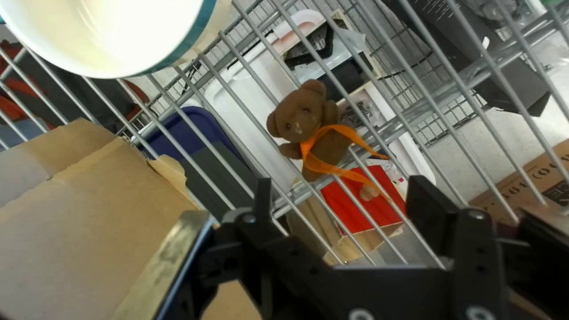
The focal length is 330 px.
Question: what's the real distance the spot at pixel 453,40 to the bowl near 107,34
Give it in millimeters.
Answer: 623 millimeters

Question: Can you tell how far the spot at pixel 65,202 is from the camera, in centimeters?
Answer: 20.0 centimeters

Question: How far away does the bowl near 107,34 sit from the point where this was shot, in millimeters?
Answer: 203 millimeters

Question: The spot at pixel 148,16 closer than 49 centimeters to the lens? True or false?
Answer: true

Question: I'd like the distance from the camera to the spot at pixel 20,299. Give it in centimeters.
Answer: 16.7 centimeters

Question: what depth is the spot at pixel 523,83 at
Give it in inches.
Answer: 24.6 inches

